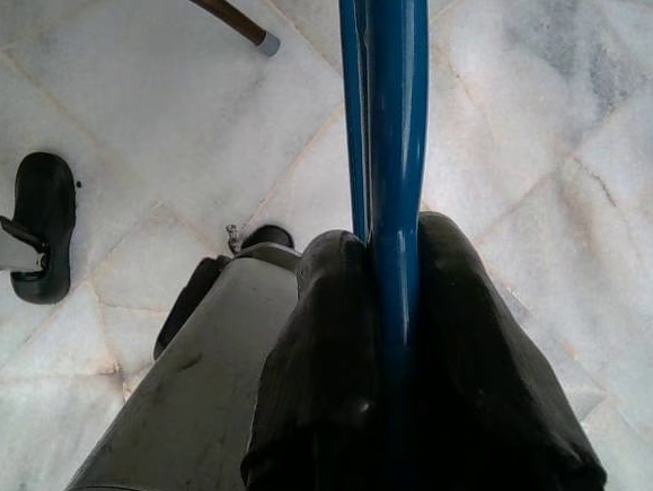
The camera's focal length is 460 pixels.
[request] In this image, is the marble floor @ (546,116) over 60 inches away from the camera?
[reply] no
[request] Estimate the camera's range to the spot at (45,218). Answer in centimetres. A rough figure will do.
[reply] about 55 centimetres
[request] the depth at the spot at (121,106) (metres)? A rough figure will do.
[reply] about 0.57 metres
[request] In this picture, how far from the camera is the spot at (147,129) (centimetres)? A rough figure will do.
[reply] about 57 centimetres
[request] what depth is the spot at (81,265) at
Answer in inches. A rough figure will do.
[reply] about 23 inches
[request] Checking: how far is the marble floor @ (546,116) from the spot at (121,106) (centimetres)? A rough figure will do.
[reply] about 57 centimetres
